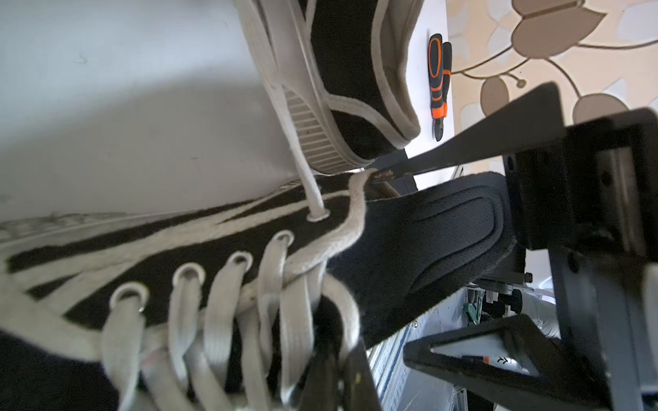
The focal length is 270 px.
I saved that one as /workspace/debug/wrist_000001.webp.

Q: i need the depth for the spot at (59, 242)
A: About 4.0 inches.
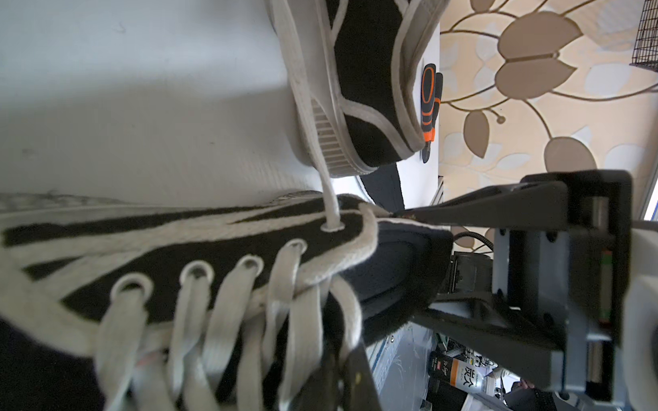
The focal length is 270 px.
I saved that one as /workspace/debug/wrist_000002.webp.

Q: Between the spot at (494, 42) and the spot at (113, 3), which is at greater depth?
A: The spot at (494, 42).
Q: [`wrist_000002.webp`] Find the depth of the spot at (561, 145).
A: About 21.6 inches.
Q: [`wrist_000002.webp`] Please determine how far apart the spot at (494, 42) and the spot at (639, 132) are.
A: About 12.3 inches.
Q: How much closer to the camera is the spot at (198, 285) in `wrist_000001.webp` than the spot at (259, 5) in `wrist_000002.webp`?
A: 2.5 inches.
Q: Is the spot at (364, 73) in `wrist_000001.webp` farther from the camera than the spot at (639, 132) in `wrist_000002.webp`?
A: No.
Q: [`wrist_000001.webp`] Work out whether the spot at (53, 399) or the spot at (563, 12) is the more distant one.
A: The spot at (563, 12).
